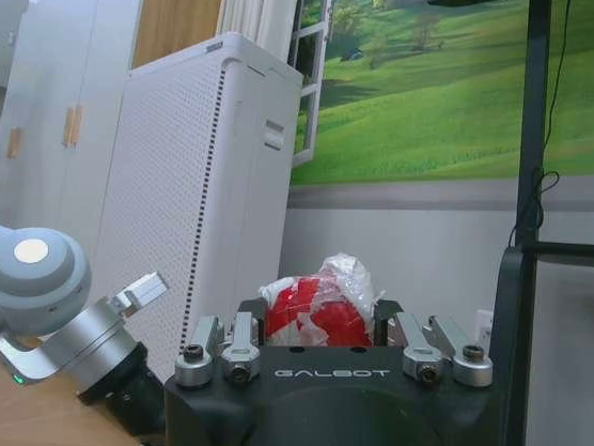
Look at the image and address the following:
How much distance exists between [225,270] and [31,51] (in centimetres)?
204.2

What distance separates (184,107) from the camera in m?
1.105

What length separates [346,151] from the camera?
4.542 ft

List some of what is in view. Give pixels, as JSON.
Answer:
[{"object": "red-and-white wrapper", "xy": [318, 302]}]

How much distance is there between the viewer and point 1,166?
7.526ft

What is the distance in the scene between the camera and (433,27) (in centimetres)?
123.8

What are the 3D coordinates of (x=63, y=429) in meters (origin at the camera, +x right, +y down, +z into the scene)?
(-0.594, 0.525, 1.066)

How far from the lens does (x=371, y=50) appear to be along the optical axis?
54.19 inches

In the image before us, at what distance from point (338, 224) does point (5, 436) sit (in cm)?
103.5

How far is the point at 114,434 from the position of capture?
106.3cm

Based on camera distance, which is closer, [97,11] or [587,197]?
[587,197]

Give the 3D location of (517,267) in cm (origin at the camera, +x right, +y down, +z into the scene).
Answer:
(41.1, 8.3, 77.7)

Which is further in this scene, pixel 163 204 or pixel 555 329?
pixel 163 204

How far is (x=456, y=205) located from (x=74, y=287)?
0.985 metres

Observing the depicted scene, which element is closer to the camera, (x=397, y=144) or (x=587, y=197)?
(x=587, y=197)

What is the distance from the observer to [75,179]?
5.181 ft

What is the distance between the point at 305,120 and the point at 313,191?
0.911 feet

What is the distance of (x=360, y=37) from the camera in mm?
1415
